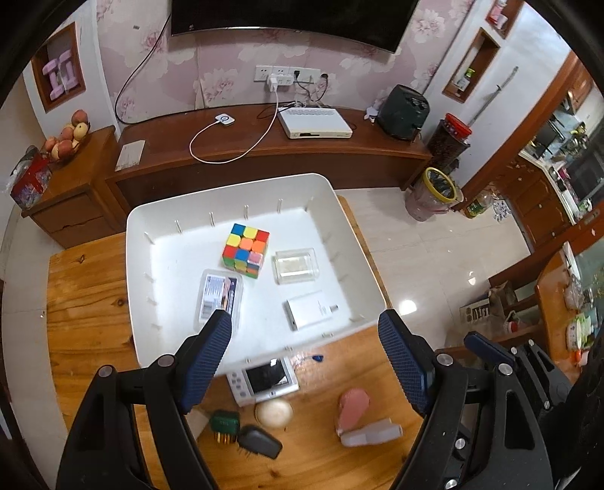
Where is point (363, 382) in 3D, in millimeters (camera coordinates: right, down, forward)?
(93, 197, 305)

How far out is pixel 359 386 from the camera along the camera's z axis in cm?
30.1

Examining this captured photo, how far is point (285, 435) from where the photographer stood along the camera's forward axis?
24.9 cm

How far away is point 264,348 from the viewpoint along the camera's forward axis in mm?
298

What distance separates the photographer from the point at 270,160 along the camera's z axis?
3.070 ft

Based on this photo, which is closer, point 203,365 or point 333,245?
point 203,365

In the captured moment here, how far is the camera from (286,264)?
1.174 feet

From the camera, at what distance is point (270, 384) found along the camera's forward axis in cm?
26.0

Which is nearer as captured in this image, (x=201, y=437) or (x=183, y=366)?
(x=183, y=366)

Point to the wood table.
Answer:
[87, 302]

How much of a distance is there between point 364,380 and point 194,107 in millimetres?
1262

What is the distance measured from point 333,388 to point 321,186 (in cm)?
31.0

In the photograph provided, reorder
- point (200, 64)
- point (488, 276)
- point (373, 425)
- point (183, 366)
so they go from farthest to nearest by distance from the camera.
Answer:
point (488, 276) → point (200, 64) → point (373, 425) → point (183, 366)

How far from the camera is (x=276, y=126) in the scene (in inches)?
37.38

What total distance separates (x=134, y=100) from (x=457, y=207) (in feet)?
7.24

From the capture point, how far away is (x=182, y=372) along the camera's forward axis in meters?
0.07

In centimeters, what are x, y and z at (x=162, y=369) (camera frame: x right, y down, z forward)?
(-5.0, 4.2, 6.5)

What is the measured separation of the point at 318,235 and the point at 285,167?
724 millimetres
